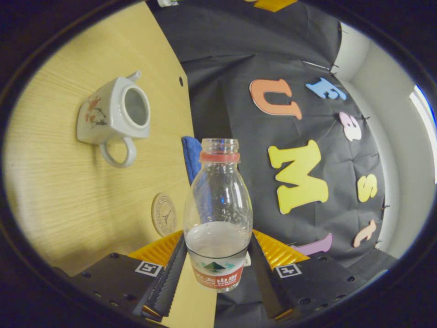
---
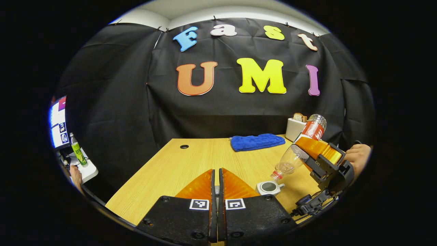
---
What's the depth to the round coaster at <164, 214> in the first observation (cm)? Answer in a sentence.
The distance from the camera to the round coaster at <164, 214> in the first observation is 26.2cm.

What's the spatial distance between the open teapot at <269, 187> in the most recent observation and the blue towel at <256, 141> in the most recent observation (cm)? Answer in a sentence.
Between the open teapot at <269, 187> in the most recent observation and the blue towel at <256, 141> in the most recent observation, the distance is 40.8cm.

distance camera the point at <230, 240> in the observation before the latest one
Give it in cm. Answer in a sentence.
Measured from the camera, the point at <230, 240> in the observation before the latest one is 9.7cm away.

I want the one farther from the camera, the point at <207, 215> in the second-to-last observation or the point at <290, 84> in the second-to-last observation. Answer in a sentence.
Checking the point at <207, 215> in the second-to-last observation against the point at <290, 84> in the second-to-last observation, the farther from the camera turns out to be the point at <290, 84> in the second-to-last observation.

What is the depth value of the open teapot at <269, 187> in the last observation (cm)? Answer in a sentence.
In camera coordinates, the open teapot at <269, 187> in the last observation has a depth of 20.5cm.

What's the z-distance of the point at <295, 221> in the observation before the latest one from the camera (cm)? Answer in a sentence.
The point at <295, 221> in the observation before the latest one sits 59.3cm from the camera.

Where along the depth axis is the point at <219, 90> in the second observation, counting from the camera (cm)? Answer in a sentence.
The point at <219, 90> in the second observation appears at a camera distance of 67.5cm.

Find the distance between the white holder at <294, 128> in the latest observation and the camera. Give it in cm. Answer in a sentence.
From the lens, the white holder at <294, 128> in the latest observation is about 55.0cm away.

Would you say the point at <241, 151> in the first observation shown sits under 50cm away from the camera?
no

